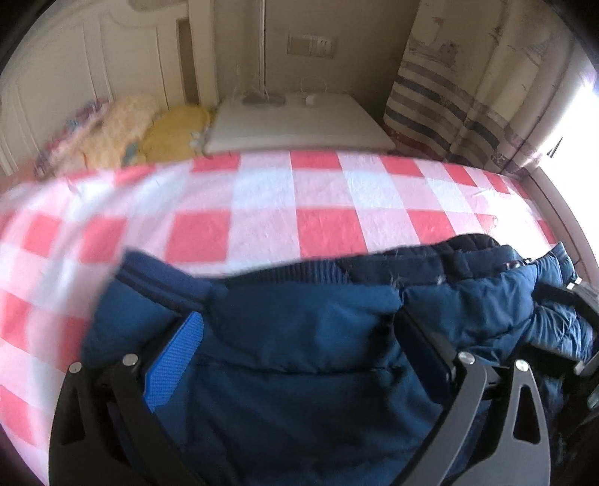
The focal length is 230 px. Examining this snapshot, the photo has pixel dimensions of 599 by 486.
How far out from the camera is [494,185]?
28.1cm

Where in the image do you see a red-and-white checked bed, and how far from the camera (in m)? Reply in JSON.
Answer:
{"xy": [262, 209], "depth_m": 0.203}

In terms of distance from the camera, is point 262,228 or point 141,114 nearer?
point 262,228

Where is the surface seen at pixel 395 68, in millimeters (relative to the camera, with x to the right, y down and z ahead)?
(389, -722, 664)

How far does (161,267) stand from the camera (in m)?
0.119

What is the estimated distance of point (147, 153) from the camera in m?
0.511

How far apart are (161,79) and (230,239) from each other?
82.2 centimetres

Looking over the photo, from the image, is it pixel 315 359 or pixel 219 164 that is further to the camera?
pixel 219 164

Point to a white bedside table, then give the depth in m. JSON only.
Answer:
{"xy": [296, 123], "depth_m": 0.580}

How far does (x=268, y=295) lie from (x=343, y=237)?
0.102 metres

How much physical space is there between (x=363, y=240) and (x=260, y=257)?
87 millimetres

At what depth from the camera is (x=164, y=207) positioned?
0.198 meters

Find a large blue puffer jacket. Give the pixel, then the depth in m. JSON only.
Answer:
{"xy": [307, 337], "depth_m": 0.097}

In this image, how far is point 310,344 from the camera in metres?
0.095

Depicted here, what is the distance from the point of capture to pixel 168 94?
605 millimetres

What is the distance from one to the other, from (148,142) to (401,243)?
2.310ft

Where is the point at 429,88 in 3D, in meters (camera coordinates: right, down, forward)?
(0.376, -0.463, 0.473)

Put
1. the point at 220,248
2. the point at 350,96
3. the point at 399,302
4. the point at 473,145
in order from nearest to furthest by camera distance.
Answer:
1. the point at 399,302
2. the point at 220,248
3. the point at 473,145
4. the point at 350,96

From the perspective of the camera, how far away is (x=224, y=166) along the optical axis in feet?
0.770

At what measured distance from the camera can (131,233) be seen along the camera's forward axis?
0.585ft
